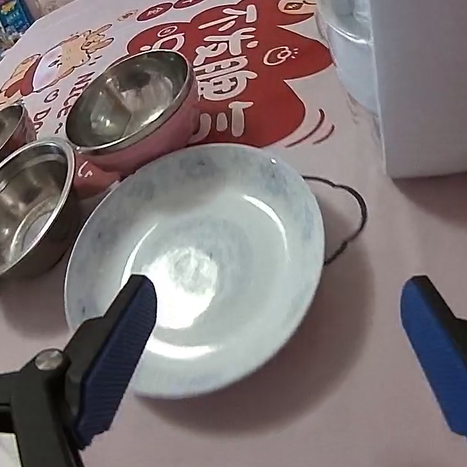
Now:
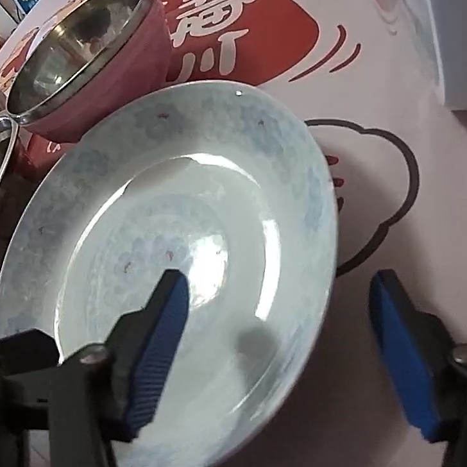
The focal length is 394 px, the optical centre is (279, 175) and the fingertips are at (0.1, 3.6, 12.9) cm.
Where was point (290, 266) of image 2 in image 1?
[292, 260]
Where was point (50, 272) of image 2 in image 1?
[107, 265]
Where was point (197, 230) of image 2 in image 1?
[228, 239]
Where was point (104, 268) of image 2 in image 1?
[155, 264]
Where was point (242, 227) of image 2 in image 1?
[259, 237]
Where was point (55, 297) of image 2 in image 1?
[112, 283]
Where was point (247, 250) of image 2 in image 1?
[263, 250]
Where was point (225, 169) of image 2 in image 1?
[245, 201]
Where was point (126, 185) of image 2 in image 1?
[170, 207]
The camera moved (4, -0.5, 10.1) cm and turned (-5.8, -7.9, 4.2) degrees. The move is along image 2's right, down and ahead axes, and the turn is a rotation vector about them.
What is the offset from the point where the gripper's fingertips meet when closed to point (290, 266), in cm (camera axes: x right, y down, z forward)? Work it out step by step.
Same point in image 1: (292, 260)
Lens distortion: small
With the camera's turn undone = (292, 260) rotated by (5.8, 7.9, -4.2) degrees = (351, 217)
Parallax in x = 351 - 290 = 61 px
Pixels from centre = 351 - 279 = 72 px
Depth = (focal length × move right - pixels from centre × move ahead) / parallax = (394 × 4 - 72 × 10.1) / 61 = (1576 - 727.2) / 61 = 848.8 / 61 = 13.9 cm
Right of the camera = (x - centre x) × depth / focal length = (290 - 279) × 13.9 / 394 = 0.4 cm
Down from the camera = (y - centre y) × depth / focal length = (266 - 175) × 13.9 / 394 = 3.2 cm
From the fingertips = (right, down, depth) - fingertips = (0.4, 3.2, 13.9) - (0.1, 3.6, 12.9) = (0.3, -0.4, 1.0) cm
If I closed now, would that point be between the fingertips? maybe
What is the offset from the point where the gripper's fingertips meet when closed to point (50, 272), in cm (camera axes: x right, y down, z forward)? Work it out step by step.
Same point in image 1: (107, 265)
Lens distortion: too large to triangulate
Depth ≈ 18.0 cm
Right of the camera ≈ -12.2 cm
Down from the camera ≈ 5.2 cm
From the fingertips = (right, down, depth) - fingertips = (-12.2, 5.2, 18.0) - (0.1, 3.6, 12.9) = (-12.3, 1.6, 5.1) cm
If I closed now, would that point be between the fingertips? no
